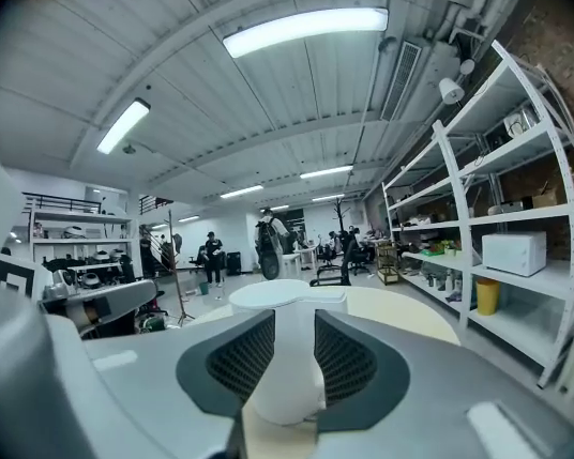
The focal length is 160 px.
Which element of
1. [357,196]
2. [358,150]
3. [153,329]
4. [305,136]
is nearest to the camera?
[153,329]

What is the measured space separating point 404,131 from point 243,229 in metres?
4.773

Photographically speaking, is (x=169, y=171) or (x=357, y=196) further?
(x=357, y=196)

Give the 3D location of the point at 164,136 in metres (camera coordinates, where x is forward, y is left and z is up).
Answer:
(2.051, 1.953, 1.490)

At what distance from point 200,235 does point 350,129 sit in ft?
16.845

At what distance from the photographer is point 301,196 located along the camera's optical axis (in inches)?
196.18

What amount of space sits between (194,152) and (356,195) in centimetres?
450.2

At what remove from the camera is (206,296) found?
10.956 ft

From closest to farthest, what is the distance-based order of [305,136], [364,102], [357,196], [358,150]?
[364,102]
[305,136]
[358,150]
[357,196]

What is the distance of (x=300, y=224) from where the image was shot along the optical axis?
5.019 metres

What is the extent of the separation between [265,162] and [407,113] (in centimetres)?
286.8

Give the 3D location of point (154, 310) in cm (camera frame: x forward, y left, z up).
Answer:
(235.6, 248.9, -148.8)

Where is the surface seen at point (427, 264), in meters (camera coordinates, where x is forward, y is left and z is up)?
(2.079, -2.289, -0.560)

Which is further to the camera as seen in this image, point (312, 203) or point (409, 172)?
point (312, 203)

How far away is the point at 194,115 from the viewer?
1836 mm

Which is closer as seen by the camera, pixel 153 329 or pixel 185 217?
pixel 153 329

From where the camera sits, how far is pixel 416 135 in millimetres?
2137

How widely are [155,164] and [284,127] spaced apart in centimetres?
265.8

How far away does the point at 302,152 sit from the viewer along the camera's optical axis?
10.830 feet

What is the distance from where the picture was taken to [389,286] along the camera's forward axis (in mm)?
2550

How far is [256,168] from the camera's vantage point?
378.7cm

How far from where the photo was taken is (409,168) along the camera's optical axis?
1.896m

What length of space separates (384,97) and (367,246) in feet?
12.369
